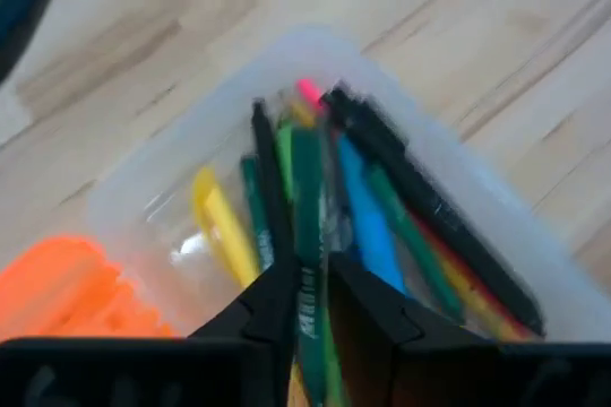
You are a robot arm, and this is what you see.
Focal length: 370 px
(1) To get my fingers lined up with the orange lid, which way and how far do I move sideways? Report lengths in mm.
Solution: left 108
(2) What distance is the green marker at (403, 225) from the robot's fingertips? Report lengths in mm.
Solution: 63
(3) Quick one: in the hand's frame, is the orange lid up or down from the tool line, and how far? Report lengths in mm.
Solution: down 35
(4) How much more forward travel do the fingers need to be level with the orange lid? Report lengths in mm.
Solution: 39
